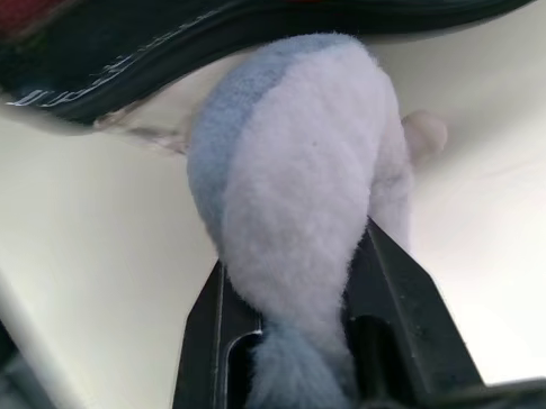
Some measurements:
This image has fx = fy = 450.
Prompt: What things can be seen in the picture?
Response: A pale grey and blue plush item, two black gripper fingers, a shiny dark curved object and an off-white surface.

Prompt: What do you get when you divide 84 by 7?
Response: 12

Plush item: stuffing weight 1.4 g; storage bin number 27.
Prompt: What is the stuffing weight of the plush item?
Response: 1.4 g

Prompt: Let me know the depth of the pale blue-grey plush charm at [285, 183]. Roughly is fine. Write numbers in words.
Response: six centimetres

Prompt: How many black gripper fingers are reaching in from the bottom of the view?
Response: There are two black gripper fingers.

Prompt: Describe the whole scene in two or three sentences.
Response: A soft, fuzzy plush item in pale grey and blue is at the centre, between two black gripper fingers that come up from the bottom edge. Behind it is a plain off-white surface, and a shiny dark curved object runs along the top. Parts of the picture are blurry.

